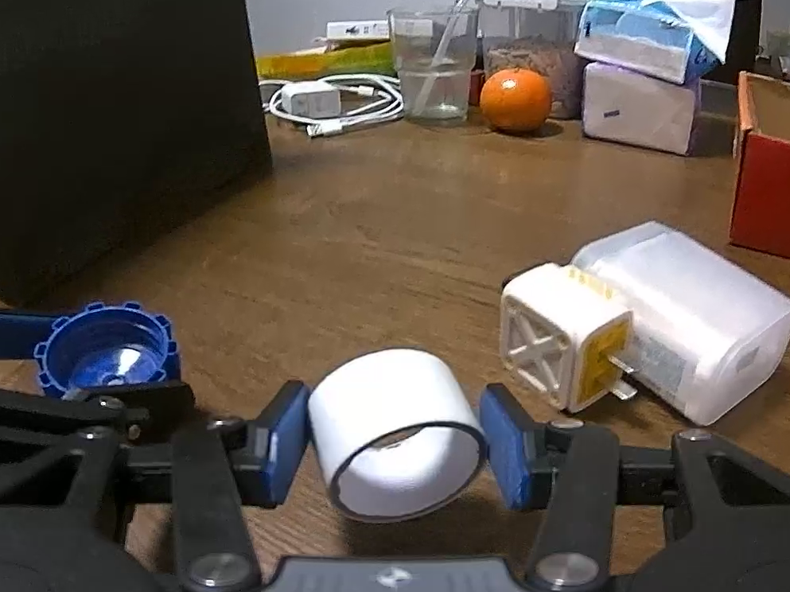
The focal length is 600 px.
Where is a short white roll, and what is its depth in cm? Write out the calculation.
Pixel: (395, 422)
Endpoints: (317, 457), (474, 411)
Size in pixels = √((474 − 317)² + (457 − 411)²) = 164 px
Physical size ≈ 3.5 cm
Depth = focal length × physical size ÷ size in pixels = 600 × 3.5 ÷ 164 = 12.8 cm
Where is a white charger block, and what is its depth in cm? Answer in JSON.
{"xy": [563, 334], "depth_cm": 19.9}
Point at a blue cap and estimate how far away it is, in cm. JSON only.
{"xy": [105, 359], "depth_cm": 19.6}
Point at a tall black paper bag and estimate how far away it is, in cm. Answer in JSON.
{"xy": [77, 40], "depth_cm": 29.8}
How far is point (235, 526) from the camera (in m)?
0.07
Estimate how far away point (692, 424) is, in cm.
20.1
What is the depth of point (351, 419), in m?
0.12
